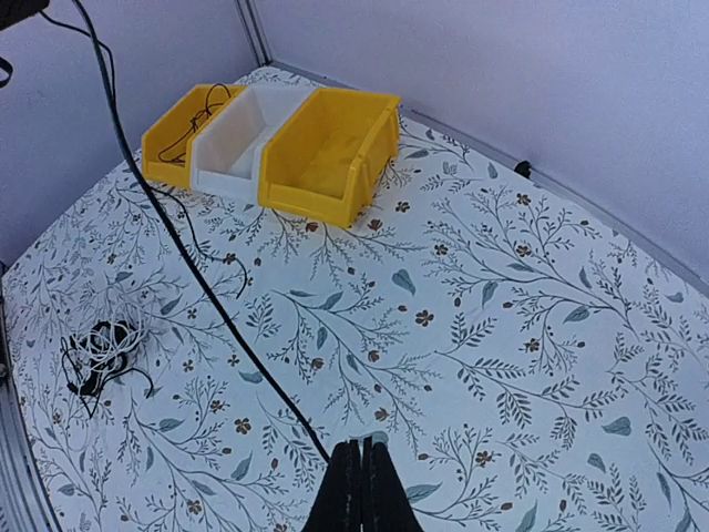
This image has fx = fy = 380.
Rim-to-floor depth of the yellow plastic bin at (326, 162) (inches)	2.9 inches
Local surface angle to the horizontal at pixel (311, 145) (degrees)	87 degrees
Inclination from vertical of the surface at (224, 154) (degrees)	2 degrees
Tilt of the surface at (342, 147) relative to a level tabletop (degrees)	2 degrees
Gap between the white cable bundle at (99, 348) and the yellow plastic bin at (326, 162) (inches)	7.5 inches
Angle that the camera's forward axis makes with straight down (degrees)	34 degrees
